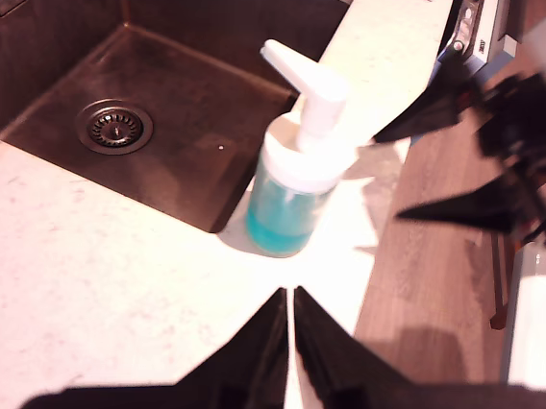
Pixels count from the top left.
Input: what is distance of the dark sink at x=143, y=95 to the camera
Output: 27.2in
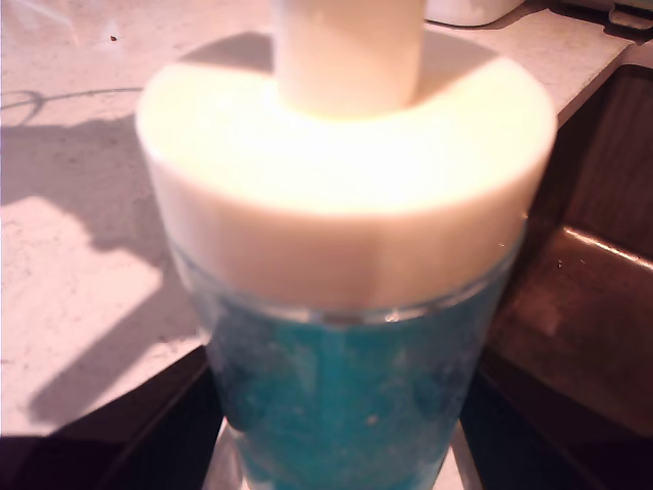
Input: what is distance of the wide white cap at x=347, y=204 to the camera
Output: 2.0in
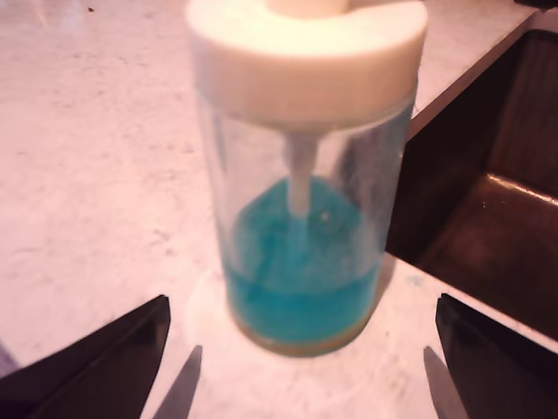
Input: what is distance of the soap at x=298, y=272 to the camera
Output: 5.3in
